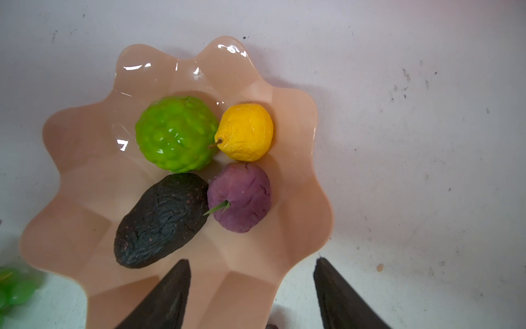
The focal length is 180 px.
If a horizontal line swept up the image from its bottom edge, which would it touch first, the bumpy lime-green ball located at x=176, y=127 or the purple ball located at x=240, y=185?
The purple ball
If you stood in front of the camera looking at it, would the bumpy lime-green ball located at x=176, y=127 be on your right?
Yes
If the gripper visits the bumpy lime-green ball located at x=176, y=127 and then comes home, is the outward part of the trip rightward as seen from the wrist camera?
No
